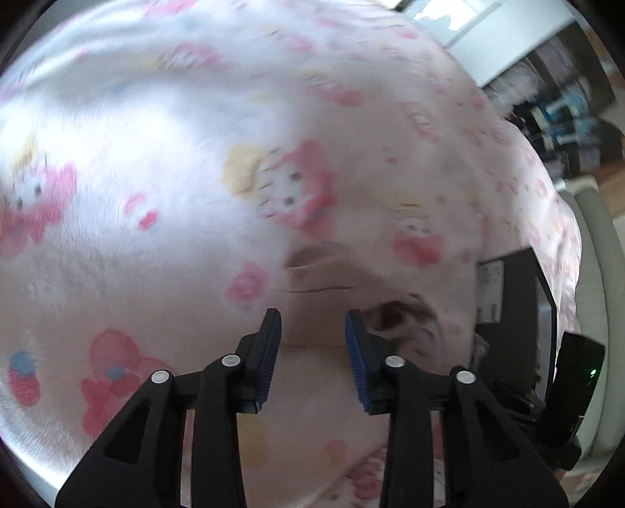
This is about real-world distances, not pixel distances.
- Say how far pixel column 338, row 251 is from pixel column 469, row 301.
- 21.3 cm
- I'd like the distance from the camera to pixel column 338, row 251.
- 19.0 cm
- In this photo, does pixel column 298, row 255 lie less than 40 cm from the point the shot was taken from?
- yes
